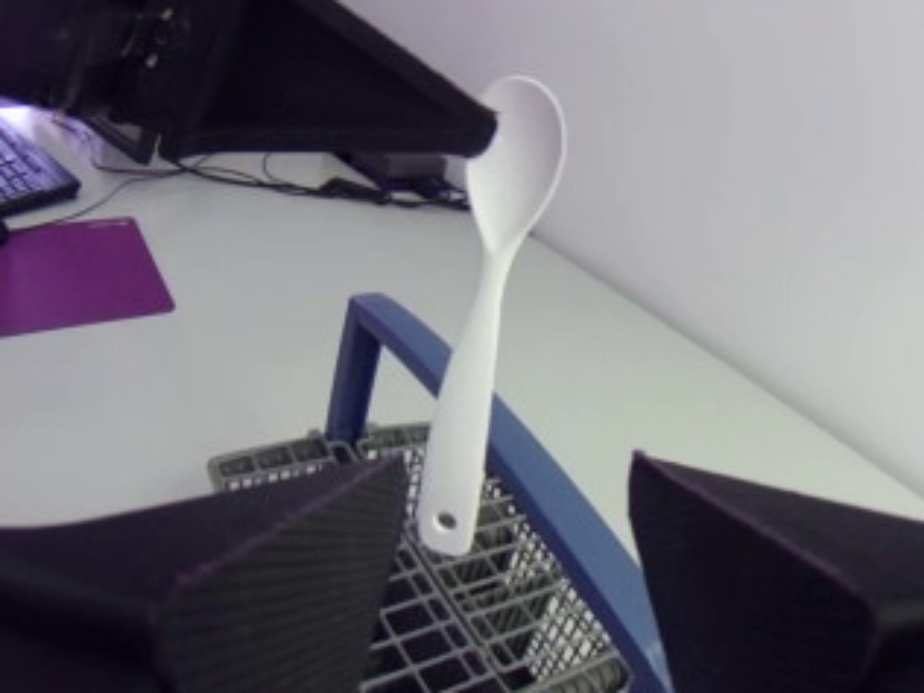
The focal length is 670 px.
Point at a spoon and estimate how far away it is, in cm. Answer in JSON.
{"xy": [516, 168], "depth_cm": 17.2}
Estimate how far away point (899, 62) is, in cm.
59.3
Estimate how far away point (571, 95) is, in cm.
93.8
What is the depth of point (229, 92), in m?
0.129
